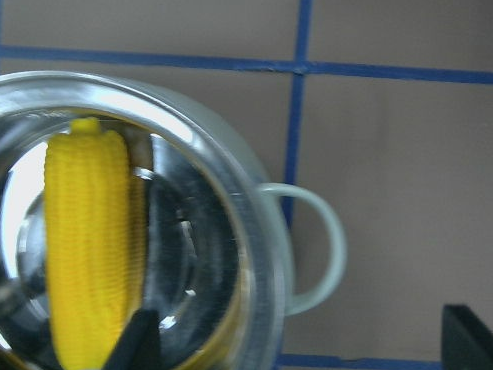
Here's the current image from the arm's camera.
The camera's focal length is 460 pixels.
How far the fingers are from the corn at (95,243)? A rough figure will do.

17 centimetres

